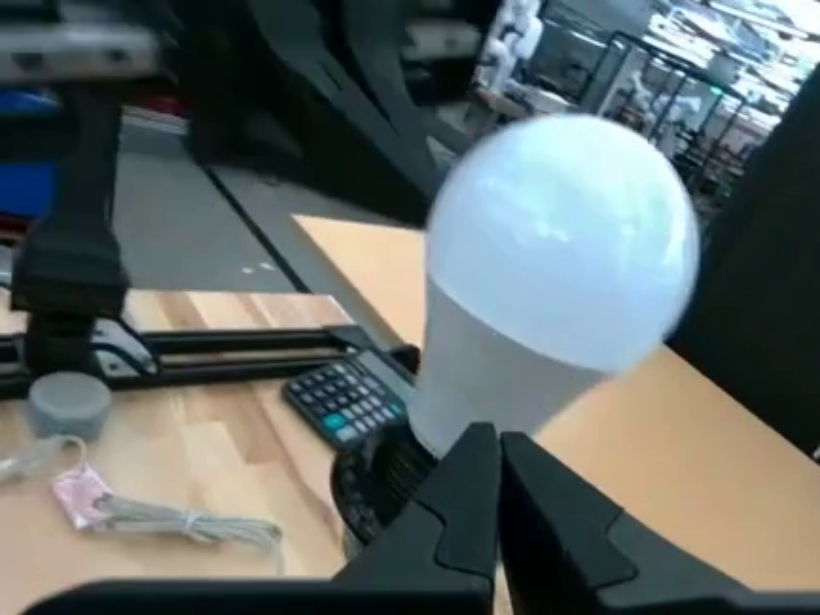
Is the bulb at x=563, y=220's pixel x-coordinate less than half the image width?
Answer: no
From the camera's angle, does the calculator at x=353, y=394 head right if it's pushed at the bulb at x=563, y=220?
Answer: yes
At a constant speed, which of the bulb at x=563, y=220 or the calculator at x=353, y=394 would the camera reach sooner if heading straight for it?
Answer: the bulb
In OpenGL-style texture coordinates with v = 0 at the bottom of the image, which has the smaller v, the bulb at x=563, y=220 or the calculator at x=353, y=394?
Answer: the calculator
